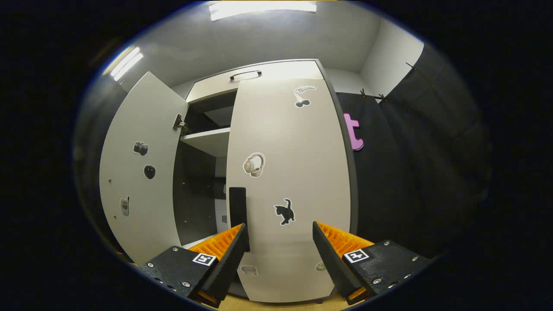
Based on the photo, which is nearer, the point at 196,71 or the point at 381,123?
the point at 381,123

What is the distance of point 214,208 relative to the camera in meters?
0.58

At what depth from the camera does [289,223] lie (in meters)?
0.24

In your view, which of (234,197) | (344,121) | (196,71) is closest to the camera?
(234,197)

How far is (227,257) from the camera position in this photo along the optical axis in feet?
0.24

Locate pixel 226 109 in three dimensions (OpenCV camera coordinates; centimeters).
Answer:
(-21.1, -23.1, 51.5)

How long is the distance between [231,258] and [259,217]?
0.564ft

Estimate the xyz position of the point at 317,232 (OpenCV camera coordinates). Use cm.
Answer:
(4.3, 8.8, 12.3)

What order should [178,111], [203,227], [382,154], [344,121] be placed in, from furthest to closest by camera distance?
[382,154]
[203,227]
[178,111]
[344,121]

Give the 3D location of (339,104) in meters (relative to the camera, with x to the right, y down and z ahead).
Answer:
(0.156, -0.154, 0.297)

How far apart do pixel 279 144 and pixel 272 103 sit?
13.1 centimetres

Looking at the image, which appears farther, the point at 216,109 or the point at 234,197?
the point at 216,109

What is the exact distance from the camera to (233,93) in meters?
0.40

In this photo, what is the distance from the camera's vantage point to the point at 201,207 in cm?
48.7

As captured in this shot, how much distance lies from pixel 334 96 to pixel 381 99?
2.961 ft

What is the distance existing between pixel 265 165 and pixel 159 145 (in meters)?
0.33

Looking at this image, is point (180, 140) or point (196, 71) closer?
point (180, 140)

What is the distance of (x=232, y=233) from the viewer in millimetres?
120

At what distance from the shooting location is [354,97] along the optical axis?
82.4 centimetres

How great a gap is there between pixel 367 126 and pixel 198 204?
3.413 ft

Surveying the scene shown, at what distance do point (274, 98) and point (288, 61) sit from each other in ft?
0.81

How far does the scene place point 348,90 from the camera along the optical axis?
4.242 ft

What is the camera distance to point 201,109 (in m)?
0.47
